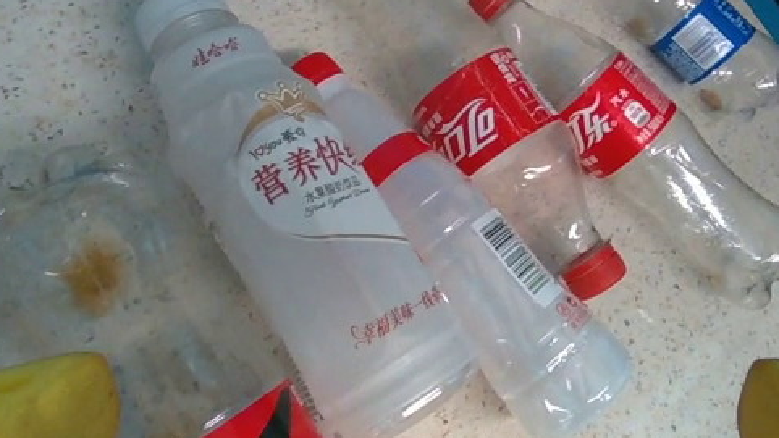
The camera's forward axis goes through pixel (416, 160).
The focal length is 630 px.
Give the white-capped bottle's location relative to the fingertip point as (x, y, z) in centimeters; axes follow the camera with x right, y down, z forward.
=> (-4.7, -0.5, 13.1)
